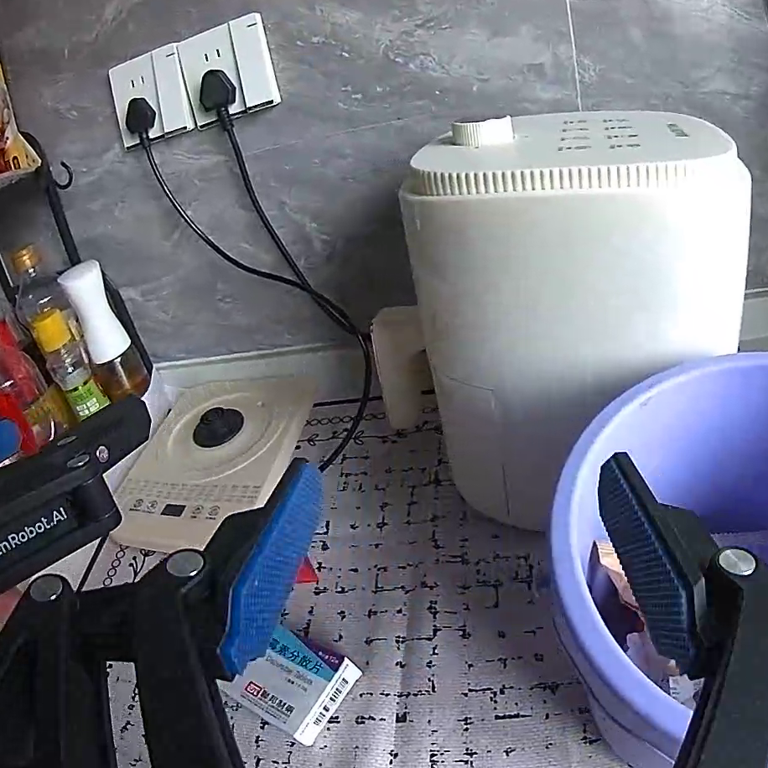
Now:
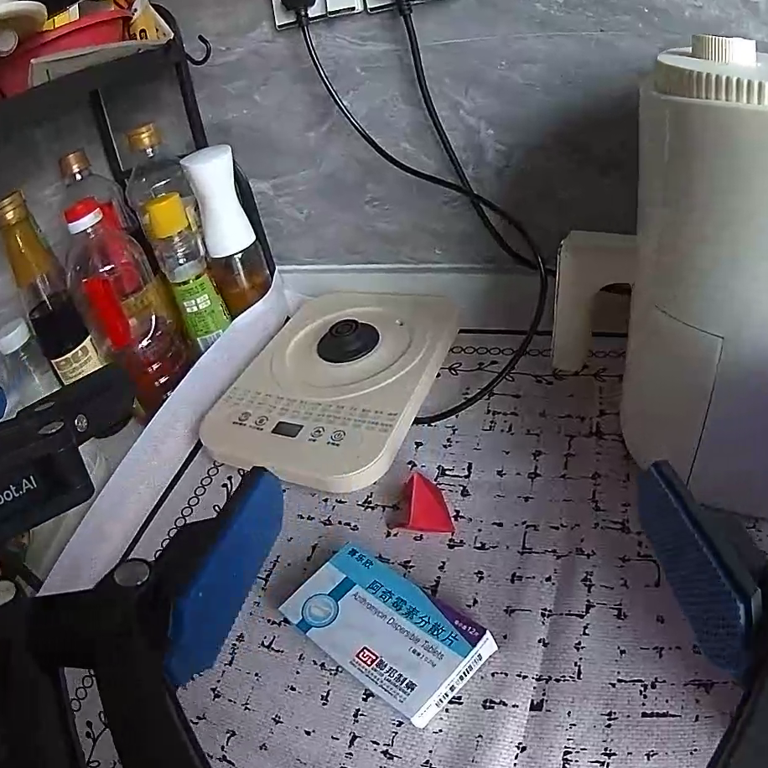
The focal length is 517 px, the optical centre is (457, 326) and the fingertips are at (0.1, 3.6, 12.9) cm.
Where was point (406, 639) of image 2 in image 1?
[281, 671]
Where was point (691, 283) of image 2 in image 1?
[459, 349]
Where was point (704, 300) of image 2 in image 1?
[472, 361]
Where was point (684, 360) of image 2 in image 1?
[470, 413]
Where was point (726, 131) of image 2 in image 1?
[463, 220]
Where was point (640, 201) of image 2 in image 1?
[416, 284]
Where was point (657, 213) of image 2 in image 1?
[426, 294]
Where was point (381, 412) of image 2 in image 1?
[247, 486]
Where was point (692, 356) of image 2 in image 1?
[475, 408]
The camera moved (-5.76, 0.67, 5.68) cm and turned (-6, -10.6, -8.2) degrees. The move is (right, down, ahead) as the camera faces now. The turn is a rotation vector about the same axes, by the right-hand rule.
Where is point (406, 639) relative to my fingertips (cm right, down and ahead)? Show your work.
Same point in image 1: (281, 671)
Lens distortion: too large to triangulate
Depth ≈ 23.1 cm
Right of the camera ≈ -2.7 cm
Down from the camera ≈ 16.2 cm
From the fingertips = (right, down, depth) - fingertips = (-2.7, 16.2, 23.1) - (0.1, 3.6, 12.9) = (-2.8, 12.6, 10.2) cm
Between the fingers? no
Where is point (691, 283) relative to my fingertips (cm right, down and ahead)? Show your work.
Same point in image 1: (459, 349)
Lens distortion: too large to triangulate
Depth ≈ 22.5 cm
Right of the camera ≈ 11.0 cm
Down from the camera ≈ -2.0 cm
From the fingertips = (right, down, depth) - fingertips = (11.0, -2.0, 22.5) - (0.1, 3.6, 12.9) = (10.9, -5.6, 9.6) cm
Between the fingers? no
